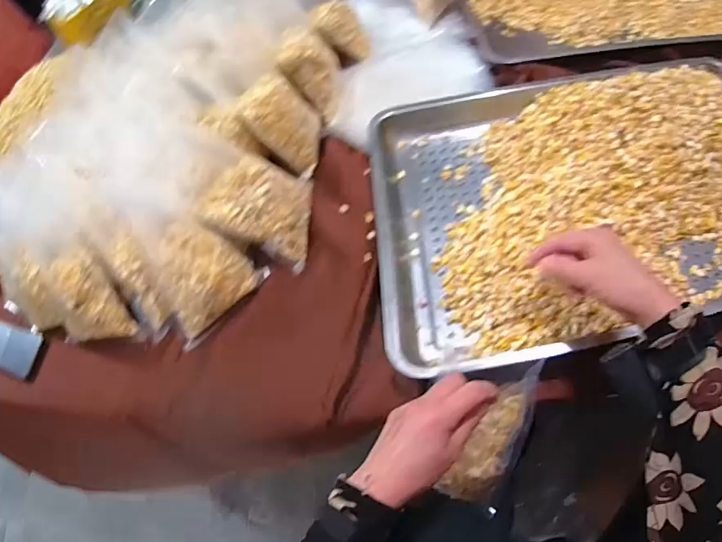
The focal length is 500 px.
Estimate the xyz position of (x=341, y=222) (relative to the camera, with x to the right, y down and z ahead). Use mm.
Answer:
(-26, -64, 663)

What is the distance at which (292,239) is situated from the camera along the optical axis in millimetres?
631

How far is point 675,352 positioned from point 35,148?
2.744 feet

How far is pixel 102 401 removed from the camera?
58.6 centimetres

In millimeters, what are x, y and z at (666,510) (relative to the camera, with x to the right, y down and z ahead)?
(266, 216, 340)

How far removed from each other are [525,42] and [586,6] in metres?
0.18

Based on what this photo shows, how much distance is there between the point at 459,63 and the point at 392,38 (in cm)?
17.1

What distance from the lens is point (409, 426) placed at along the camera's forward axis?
38.8cm

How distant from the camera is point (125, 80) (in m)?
0.69

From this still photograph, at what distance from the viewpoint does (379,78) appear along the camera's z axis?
0.82 metres

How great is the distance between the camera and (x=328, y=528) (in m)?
0.36

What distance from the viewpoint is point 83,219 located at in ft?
1.99

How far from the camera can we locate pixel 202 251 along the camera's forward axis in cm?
59.1

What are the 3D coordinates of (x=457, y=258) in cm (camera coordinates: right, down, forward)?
(11.2, -1.4, 57.9)

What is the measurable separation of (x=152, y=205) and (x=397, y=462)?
1.457 ft

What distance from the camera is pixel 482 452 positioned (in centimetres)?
48.5
